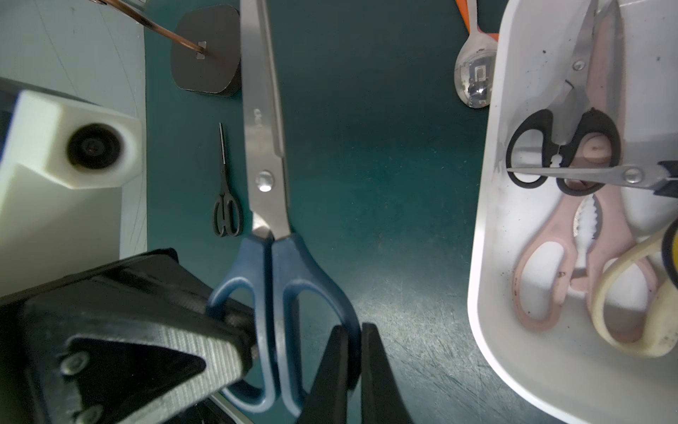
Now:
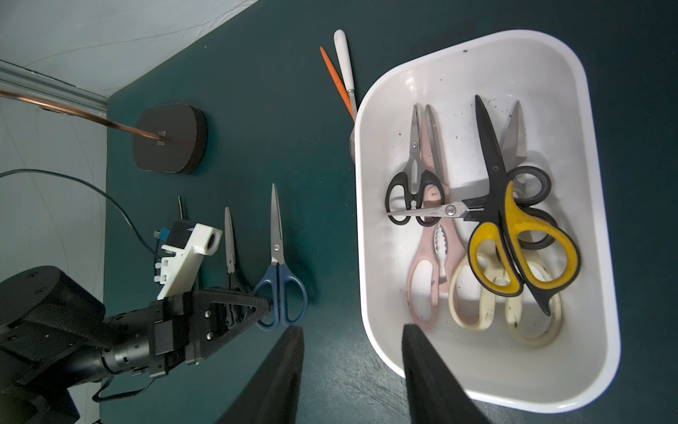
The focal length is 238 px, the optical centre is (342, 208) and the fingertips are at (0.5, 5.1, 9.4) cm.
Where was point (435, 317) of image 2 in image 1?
[554, 319]
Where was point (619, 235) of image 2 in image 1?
out of view
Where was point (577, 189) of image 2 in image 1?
out of view
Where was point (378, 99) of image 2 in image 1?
out of view
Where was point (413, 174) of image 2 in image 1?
[565, 113]
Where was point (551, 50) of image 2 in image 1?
out of view
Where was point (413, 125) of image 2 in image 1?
[584, 32]
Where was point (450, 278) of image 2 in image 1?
[599, 274]
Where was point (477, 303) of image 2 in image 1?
[639, 316]
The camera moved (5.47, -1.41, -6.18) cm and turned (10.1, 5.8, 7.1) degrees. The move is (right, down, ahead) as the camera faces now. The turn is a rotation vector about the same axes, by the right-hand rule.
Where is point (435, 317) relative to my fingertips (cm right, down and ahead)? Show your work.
Match in image 1: (554, 319)
Lens distortion: small
Without the rotation = (554, 319) rotated by (-10.1, -5.8, -7.1) degrees = (545, 335)
Parallax in x = 545 - 435 = 110 px
Pixels from centre = 545 - 342 = 203 px
Depth = (focal length * move right - pixels from centre * move ahead) / parallax = (238 * 5.47 - 203 * (-6.18)) / 110 = (1301.86 - (-1254.54)) / 110 = 2556.4 / 110 = 23.2 cm
Right of the camera ~ 9.1 cm
Down from the camera ~ 9.9 cm
Offset = (right, down, depth) - fingertips = (9.1, 9.9, 23.2) - (0.5, 5.1, 9.4) = (8.6, 4.8, 13.8) cm
Between the fingers? no
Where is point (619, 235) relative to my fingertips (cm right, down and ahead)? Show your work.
Match in image 1: out of view, so can't triangulate
Depth ~ 19.0 cm
Right of the camera ~ 22.2 cm
Down from the camera ~ 2.0 cm
Offset = (right, down, depth) - fingertips = (22.2, 2.0, 19.0) - (0.5, 5.1, 9.4) = (21.7, -3.1, 9.6) cm
Between the fingers? no
